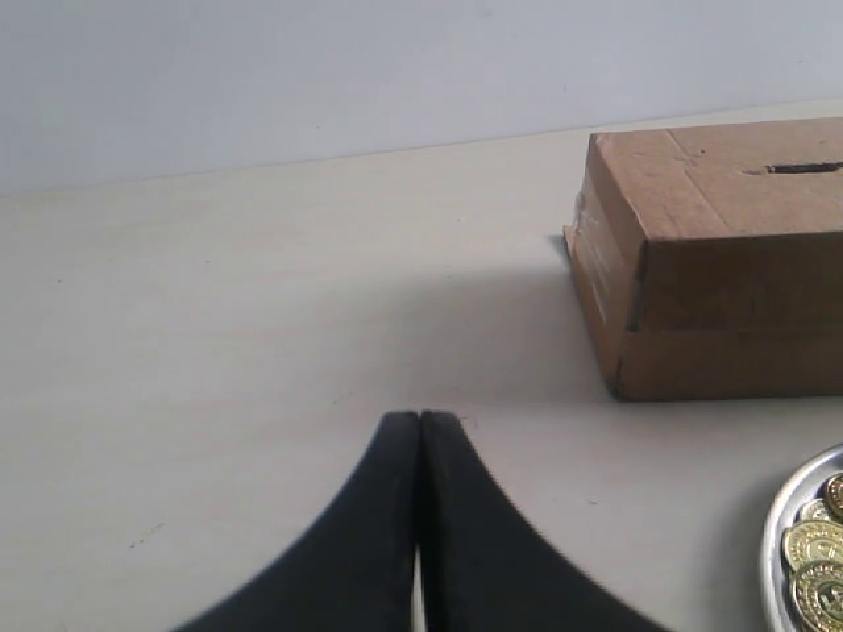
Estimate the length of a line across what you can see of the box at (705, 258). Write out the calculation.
Real span: about 16.4 cm
Endpoints: (701, 127), (710, 398)
Span in pixels = sqrt((710 - 701)^2 + (398 - 127)^2) = 271 px
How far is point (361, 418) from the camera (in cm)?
37.3
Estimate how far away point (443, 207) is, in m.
0.575
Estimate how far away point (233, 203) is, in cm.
61.5
